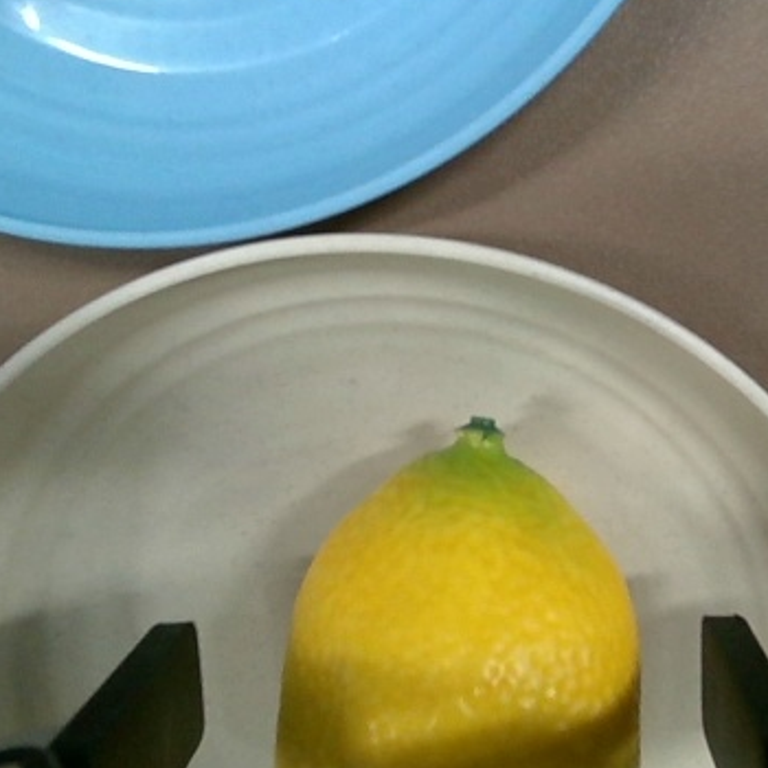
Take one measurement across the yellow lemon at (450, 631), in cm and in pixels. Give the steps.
Actual size ≈ 5.5 cm
Endpoints: (290, 631), (637, 631)
Size in the image = 637 - 290 = 347 px
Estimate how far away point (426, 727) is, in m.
0.117
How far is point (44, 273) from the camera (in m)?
0.161
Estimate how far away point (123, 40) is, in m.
0.145
